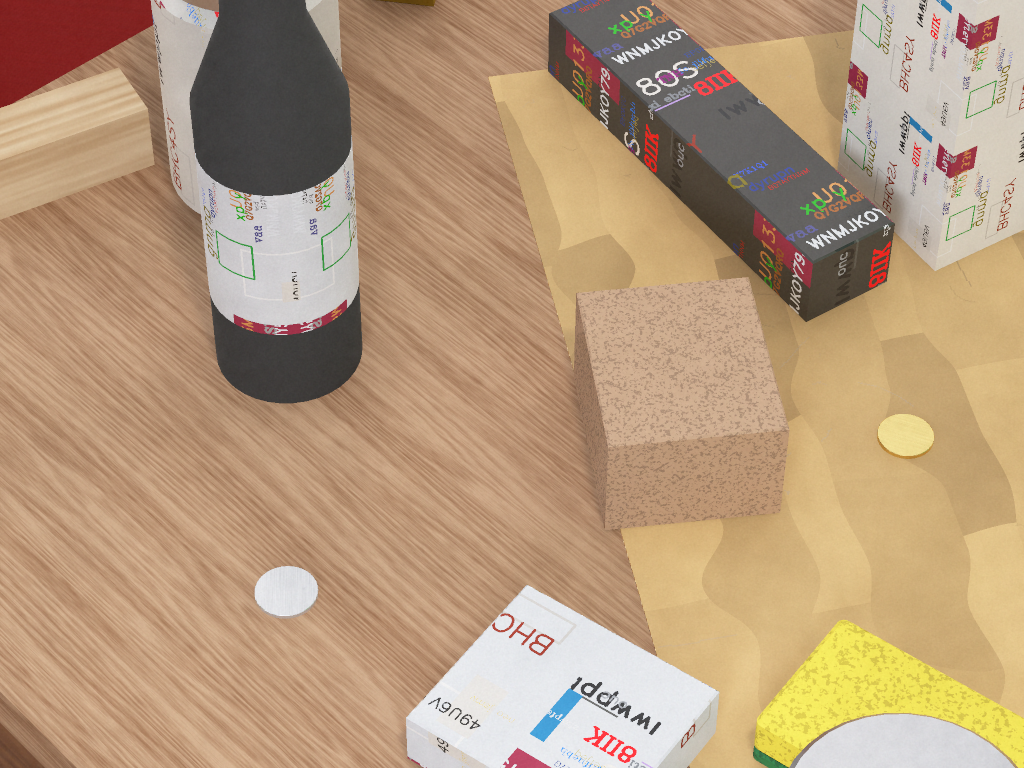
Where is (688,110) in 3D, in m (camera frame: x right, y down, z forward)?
(0.075, -0.117, 1.203)

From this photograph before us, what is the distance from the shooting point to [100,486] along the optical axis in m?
1.10

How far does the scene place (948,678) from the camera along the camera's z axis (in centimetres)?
101.2

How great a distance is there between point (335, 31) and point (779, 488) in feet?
0.87

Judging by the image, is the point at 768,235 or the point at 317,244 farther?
the point at 768,235

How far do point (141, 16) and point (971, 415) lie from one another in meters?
1.36

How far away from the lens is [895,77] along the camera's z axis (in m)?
1.15

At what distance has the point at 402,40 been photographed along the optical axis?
128.9cm

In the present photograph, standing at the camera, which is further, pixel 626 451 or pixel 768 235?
pixel 768 235

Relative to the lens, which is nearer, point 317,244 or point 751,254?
point 317,244

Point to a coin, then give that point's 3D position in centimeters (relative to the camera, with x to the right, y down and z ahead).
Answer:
[286,592], at (-8.6, 7.9, 106.7)

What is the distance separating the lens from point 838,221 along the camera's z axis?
115.6cm

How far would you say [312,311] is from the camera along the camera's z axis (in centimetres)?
110.1

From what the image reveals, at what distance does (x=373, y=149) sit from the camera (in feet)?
4.07

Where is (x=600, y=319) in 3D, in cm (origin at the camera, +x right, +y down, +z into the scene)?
(3.5, -2.5, 109.8)

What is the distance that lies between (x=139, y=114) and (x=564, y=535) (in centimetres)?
27.7

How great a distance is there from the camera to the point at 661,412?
1064mm

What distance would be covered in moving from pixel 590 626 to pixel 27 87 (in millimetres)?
1521
